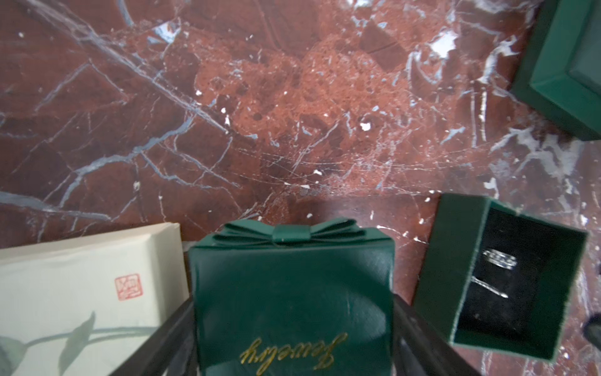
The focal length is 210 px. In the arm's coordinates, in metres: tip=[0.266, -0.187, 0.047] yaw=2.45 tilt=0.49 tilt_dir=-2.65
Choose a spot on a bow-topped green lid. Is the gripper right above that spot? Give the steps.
Bow-topped green lid: at (292, 277)
Where the gripper would land: (299, 306)
Gap right in the image ≈ -0.005 m
Gap up in the image ≈ 0.020 m
Image right, in the arm's axes = (cos(yaw), sin(yaw)) = (cos(2.45), sin(2.45)) = (-0.770, 0.638)
Image up, in the arm's axes = (-sin(yaw), cos(yaw)) = (-0.638, -0.770)
Move = gap right × image right + gap up × image up = -0.005 × (-0.770, 0.638) + 0.020 × (-0.638, -0.770) = (-0.009, -0.019) m
New position = tip + move = (0.266, -0.187) + (-0.009, -0.019) = (0.257, -0.206) m
Distance to move = √((-0.009)² + (-0.019)²) = 0.021 m
Lined up (within 0.02 m)? 0.021 ≥ 0.02, so no
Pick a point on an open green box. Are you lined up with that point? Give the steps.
Open green box: at (451, 260)
Where the gripper would land: (299, 306)
Gap right in the image ≈ 0.102 m
Gap up in the image ≈ 0.007 m
Image right, in the arm's axes = (cos(yaw), sin(yaw)) = (cos(2.45), sin(2.45)) = (-0.770, 0.638)
Image up, in the arm's axes = (-sin(yaw), cos(yaw)) = (-0.638, -0.770)
Move = gap right × image right + gap up × image up = 0.102 × (-0.770, 0.638) + 0.007 × (-0.638, -0.770) = (-0.083, 0.060) m
New position = tip + move = (0.266, -0.187) + (-0.083, 0.060) = (0.183, -0.127) m
Distance to move = √((-0.083)² + 0.060²) = 0.102 m
Lined up (within 0.02 m)? 0.102 ≥ 0.02, so no
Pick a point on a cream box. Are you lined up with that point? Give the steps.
Cream box: at (81, 286)
Where the gripper would land: (299, 306)
Gap right in the image ≈ -0.084 m
Gap up in the image ≈ 0.016 m
Image right, in the arm's axes = (cos(yaw), sin(yaw)) = (cos(2.45), sin(2.45)) = (-0.770, 0.638)
Image up, in the arm's axes = (-sin(yaw), cos(yaw)) = (-0.638, -0.770)
Move = gap right × image right + gap up × image up = -0.084 × (-0.770, 0.638) + 0.016 × (-0.638, -0.770) = (0.054, -0.066) m
New position = tip + move = (0.266, -0.187) + (0.054, -0.066) = (0.320, -0.253) m
Distance to move = √(0.054² + (-0.066)²) = 0.085 m
Lined up (within 0.02 m)? 0.085 ≥ 0.02, so no
